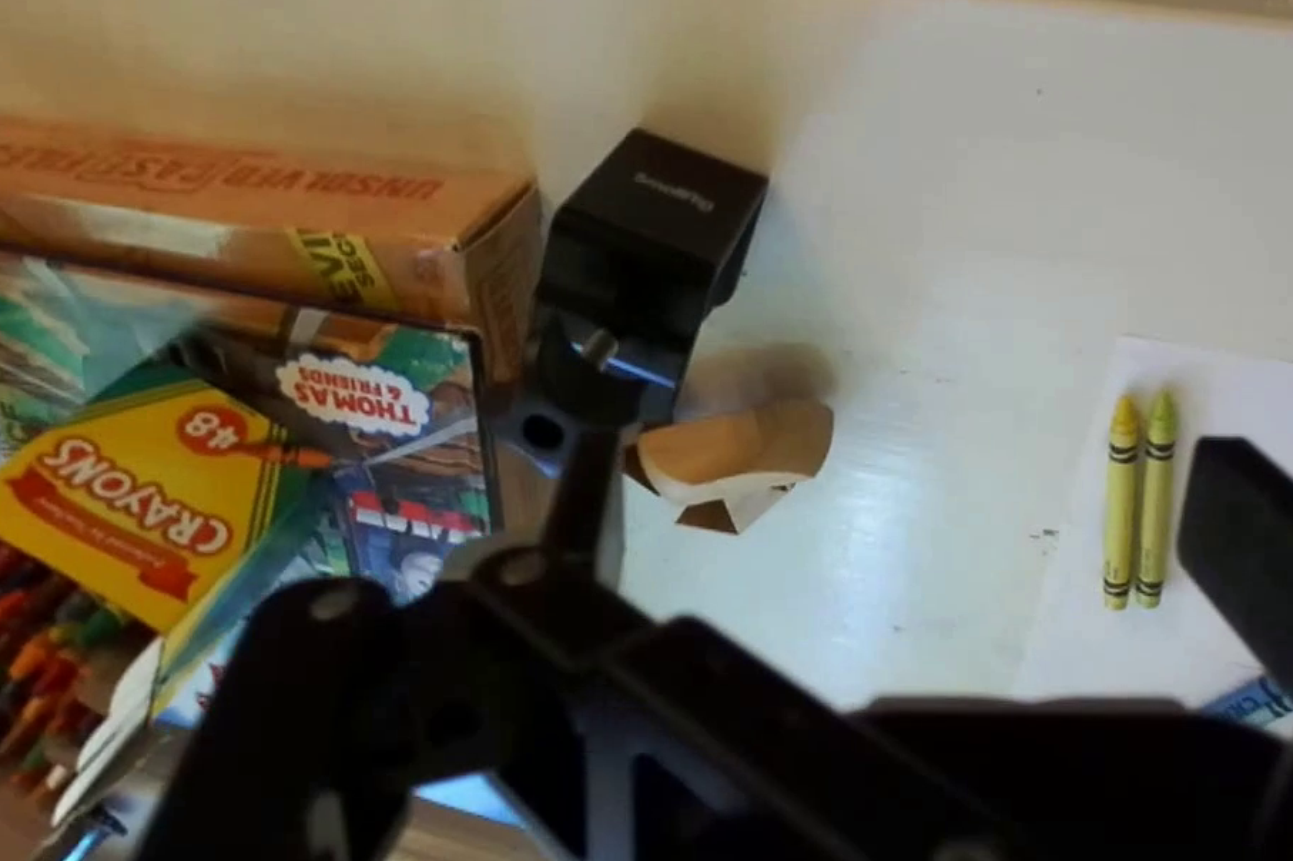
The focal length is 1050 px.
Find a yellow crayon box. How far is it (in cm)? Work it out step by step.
Position in the image: (140, 498)
Endpoints: (57, 571), (233, 398)
Span in the image = sqrt((233 - 57)**2 + (571 - 398)**2) = 247 px
Physical span ~ 8.1 cm
Distance = focal length * physical span / span in the image = 1050 * 8.1 / 247 = 34.4 cm
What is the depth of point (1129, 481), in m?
0.347
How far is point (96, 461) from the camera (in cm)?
32.7
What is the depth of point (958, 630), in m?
0.415
